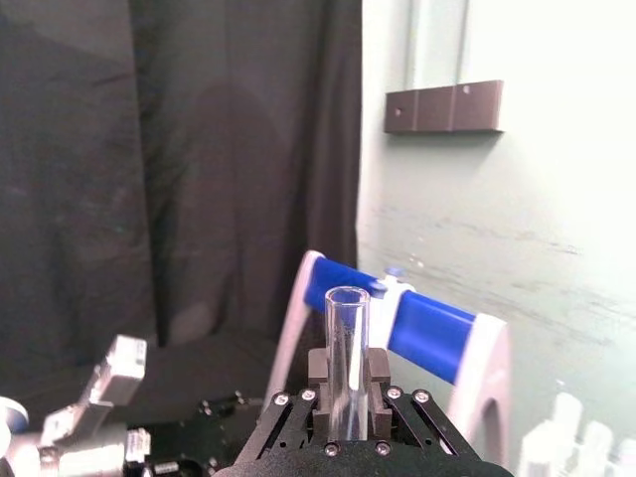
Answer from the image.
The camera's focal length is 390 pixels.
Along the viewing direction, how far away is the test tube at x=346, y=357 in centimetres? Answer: 13.9 cm
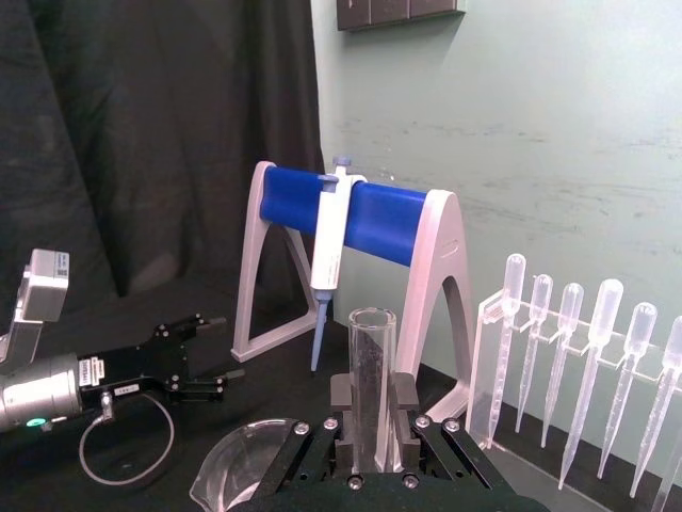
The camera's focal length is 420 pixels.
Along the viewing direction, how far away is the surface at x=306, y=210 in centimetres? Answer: 49.9 cm
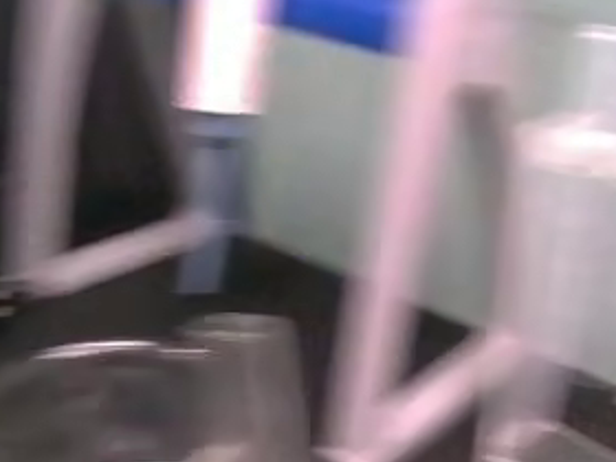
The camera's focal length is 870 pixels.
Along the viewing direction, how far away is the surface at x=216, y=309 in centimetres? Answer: 61.8 cm
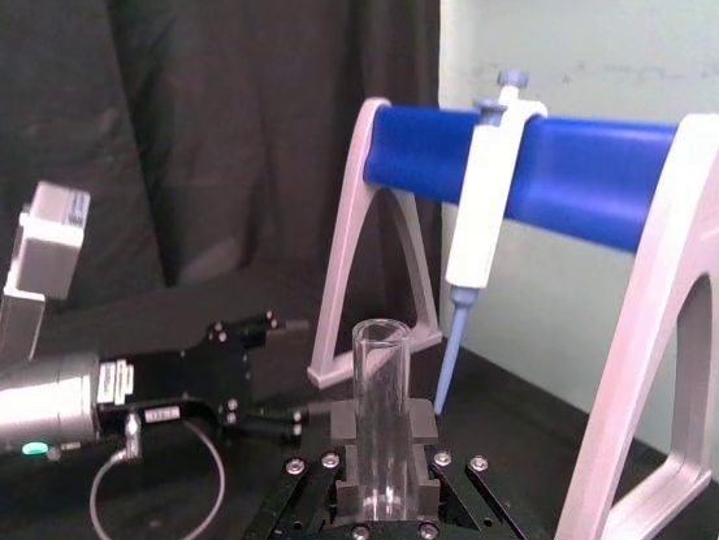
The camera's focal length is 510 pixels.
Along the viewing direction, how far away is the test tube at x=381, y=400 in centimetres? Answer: 14.3 cm
